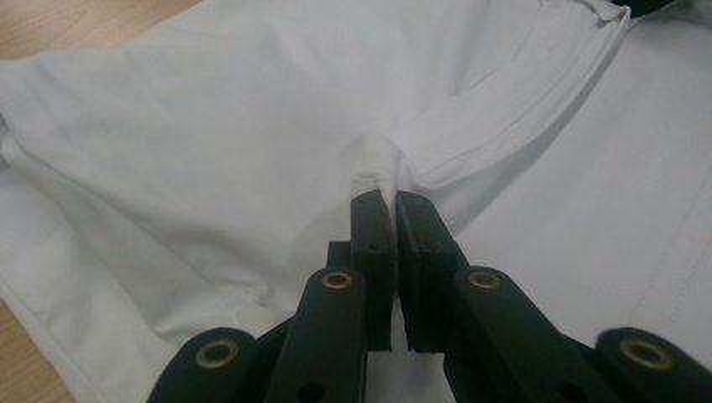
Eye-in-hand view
> How far away does the white garment at pixel <209, 126> sit from the point where this was shot? I need it in meters.
Roughly 0.121 m.
> How far from point <222, 68> is the white garment at pixel <209, 126>? I need it in meters.
About 0.030 m apart.
> the depth at point <450, 219>? I need it in meters.
That's 0.107 m.
> Which is more close to camera, point <395, 153> or point <222, 68>?
point <395, 153>
> Give an estimate of the distance between point <450, 219> and point <99, 197>. I need it in meters.
The distance is about 0.099 m.
